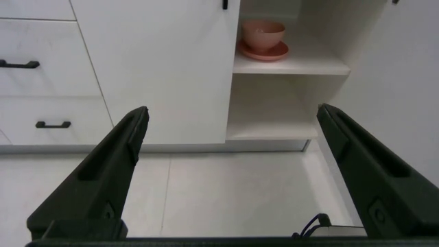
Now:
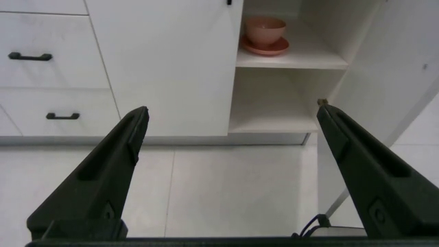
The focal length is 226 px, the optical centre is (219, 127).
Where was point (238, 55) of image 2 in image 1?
[235, 61]
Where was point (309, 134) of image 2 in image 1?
[309, 140]
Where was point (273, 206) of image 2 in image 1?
[273, 217]
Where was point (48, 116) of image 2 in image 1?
[37, 125]
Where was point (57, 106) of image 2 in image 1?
[46, 115]
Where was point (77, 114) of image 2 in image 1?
[68, 123]
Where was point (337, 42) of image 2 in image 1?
[339, 47]
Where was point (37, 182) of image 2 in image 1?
[27, 193]
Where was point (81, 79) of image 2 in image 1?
[72, 87]
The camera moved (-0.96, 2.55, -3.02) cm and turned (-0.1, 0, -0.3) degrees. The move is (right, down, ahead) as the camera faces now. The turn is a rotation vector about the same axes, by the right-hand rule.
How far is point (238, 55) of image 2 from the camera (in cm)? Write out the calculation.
Match in image 1: (235, 61)
Lens distortion: small
Without the rotation = (235, 61) rotated by (0.1, 0, 0.3) degrees = (235, 61)
Shift in y = 61 - 55 = 6 px, too small to triangulate
Estimated depth ≈ 72.8 cm
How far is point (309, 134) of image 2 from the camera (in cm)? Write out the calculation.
Match in image 1: (309, 140)
Lens distortion: small
Without the rotation = (309, 140) rotated by (0.1, 0, 0.3) degrees = (309, 140)
Shift in y = 140 - 134 = 6 px, too small to triangulate
Estimated depth ≈ 96.9 cm
